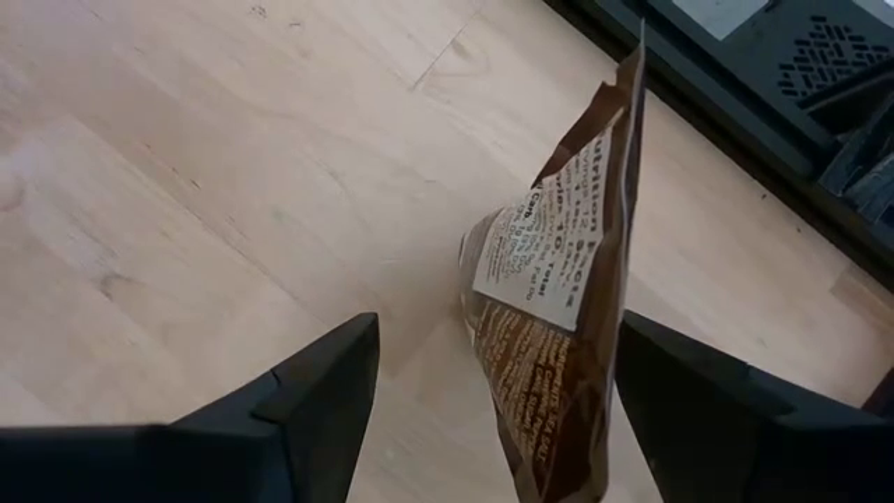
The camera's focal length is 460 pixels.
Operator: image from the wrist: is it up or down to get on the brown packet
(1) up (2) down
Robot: (1) up
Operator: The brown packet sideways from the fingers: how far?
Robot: 1.0 cm right
